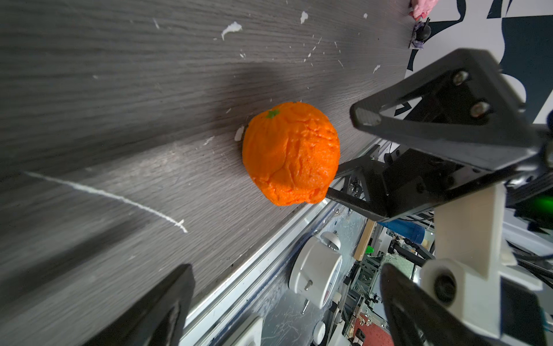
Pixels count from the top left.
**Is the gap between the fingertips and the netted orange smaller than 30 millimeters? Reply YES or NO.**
NO

